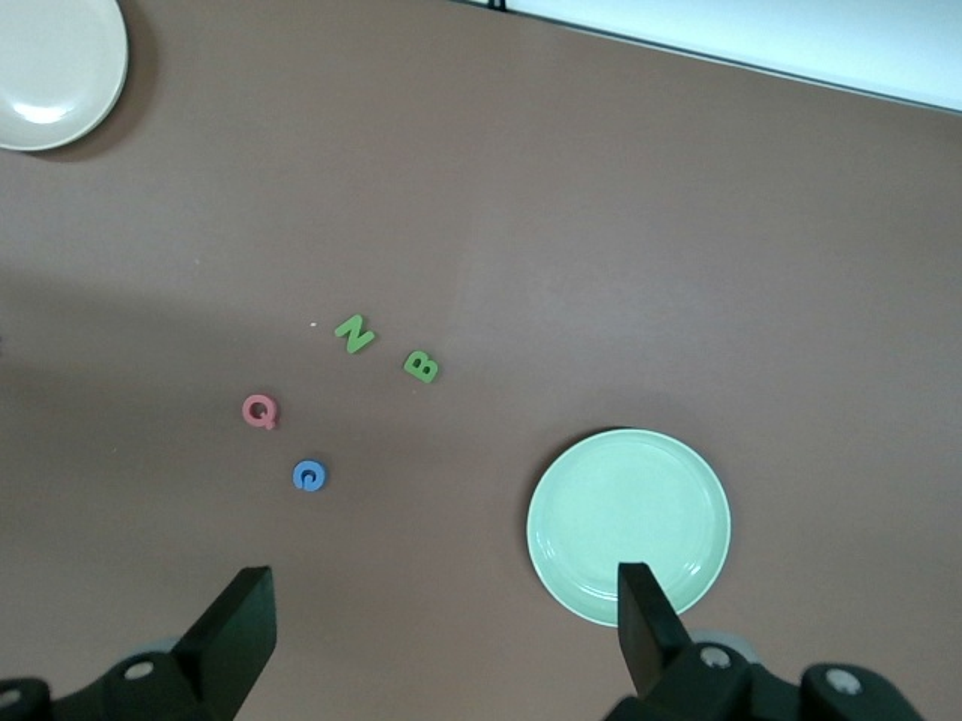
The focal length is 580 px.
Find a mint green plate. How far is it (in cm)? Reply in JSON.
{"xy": [629, 496], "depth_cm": 58.1}
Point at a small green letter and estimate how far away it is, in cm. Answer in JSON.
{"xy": [418, 364], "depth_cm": 58.2}
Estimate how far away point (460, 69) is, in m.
0.566
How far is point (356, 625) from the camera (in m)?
0.599
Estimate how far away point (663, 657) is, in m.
0.112
